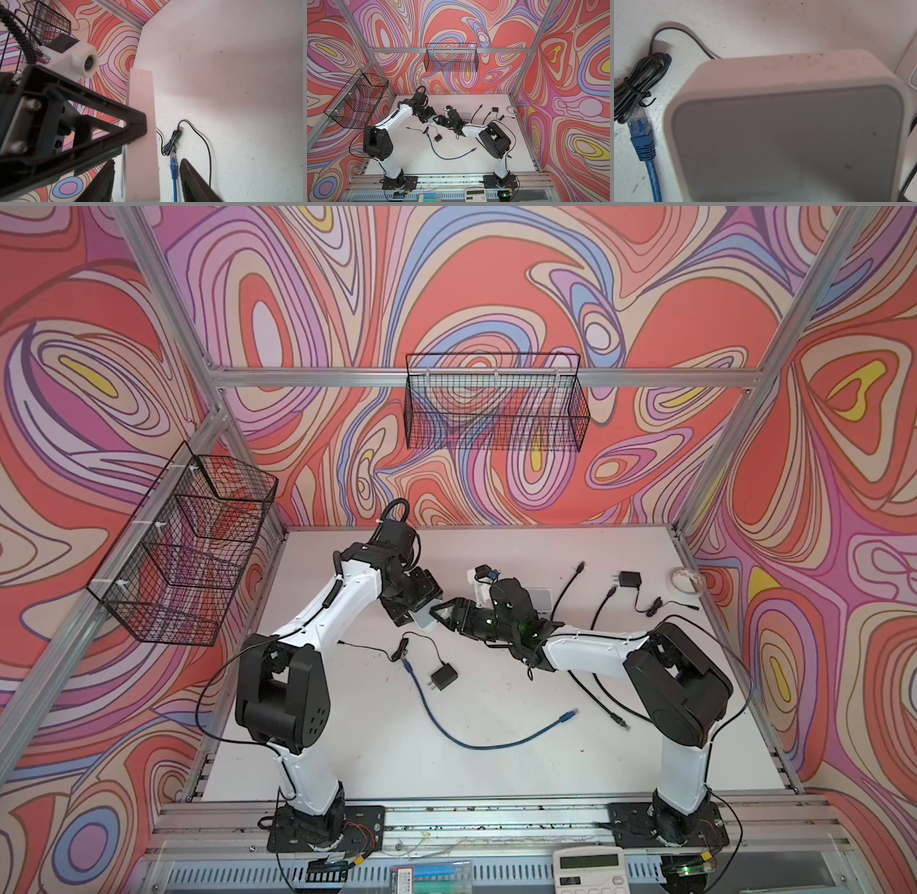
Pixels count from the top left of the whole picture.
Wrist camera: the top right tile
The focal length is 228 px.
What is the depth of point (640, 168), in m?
0.200
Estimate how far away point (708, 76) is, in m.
0.067
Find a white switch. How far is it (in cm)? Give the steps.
Pixel: (785, 133)
Edge pixels: (672, 163), (902, 163)
Span in the image = 902 - 672 = 230 px
Real span ≈ 6.8 cm
Distance from the camera = focal length * real span / span in the image = 228 * 6.8 / 230 = 6.7 cm
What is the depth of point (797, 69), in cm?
6.8
